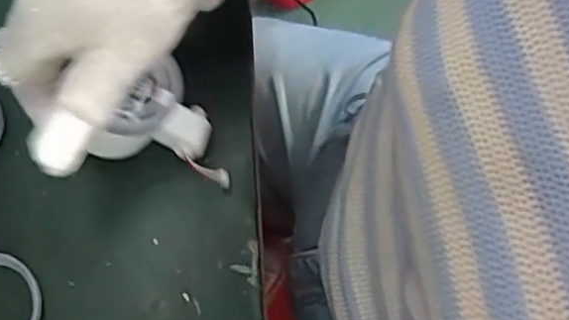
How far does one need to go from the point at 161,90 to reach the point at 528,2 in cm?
17.5

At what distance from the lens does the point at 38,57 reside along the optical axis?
27.3 centimetres

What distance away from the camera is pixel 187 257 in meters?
0.329

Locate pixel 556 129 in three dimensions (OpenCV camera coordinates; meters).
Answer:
(0.088, -0.011, 0.214)

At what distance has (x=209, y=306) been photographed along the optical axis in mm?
322

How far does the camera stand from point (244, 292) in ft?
1.067

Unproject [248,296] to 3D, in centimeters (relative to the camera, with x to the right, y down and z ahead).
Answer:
(-2.1, 7.3, 32.5)

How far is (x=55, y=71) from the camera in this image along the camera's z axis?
0.283m

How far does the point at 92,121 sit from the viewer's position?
0.885 ft

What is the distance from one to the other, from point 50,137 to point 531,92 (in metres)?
0.196

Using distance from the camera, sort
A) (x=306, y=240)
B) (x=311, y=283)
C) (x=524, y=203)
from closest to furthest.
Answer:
(x=524, y=203) < (x=311, y=283) < (x=306, y=240)

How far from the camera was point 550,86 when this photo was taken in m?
0.217

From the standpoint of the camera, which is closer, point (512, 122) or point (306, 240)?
point (512, 122)

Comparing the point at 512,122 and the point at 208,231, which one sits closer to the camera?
the point at 512,122

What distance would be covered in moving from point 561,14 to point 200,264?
0.685 feet

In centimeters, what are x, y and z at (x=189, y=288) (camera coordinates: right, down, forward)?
(-5.3, 7.0, 32.3)

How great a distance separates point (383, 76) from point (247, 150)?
102mm

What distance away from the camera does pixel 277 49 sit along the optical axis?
1.792ft

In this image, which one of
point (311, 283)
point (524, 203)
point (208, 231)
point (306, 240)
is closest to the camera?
point (524, 203)

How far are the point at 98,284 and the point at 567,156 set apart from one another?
23.2 centimetres

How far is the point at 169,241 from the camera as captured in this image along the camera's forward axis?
331mm

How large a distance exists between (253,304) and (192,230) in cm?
5.1
